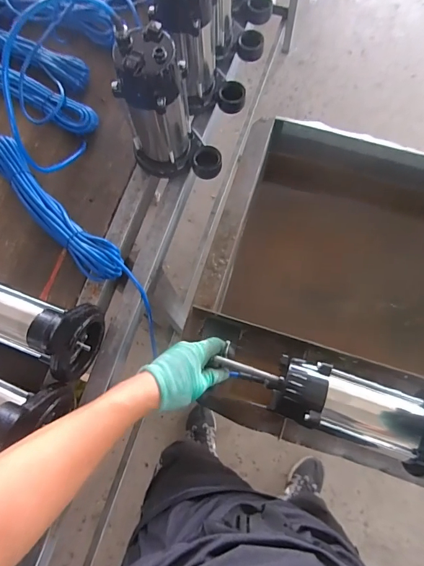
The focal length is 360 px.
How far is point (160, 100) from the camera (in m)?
0.540
